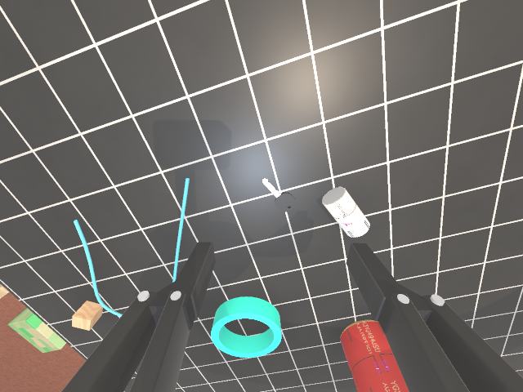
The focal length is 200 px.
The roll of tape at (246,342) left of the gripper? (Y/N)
Y
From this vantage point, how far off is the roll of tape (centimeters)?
Roughly 29.7 cm
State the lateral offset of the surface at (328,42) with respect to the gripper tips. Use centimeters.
Right 3.8 cm
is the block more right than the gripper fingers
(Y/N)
N
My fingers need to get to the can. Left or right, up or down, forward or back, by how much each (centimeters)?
Right 12.4 cm / down 19.9 cm / forward 3.4 cm
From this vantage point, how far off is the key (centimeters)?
Roughly 20.8 cm
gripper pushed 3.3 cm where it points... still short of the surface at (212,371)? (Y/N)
Y
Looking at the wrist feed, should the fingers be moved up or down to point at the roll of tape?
Down
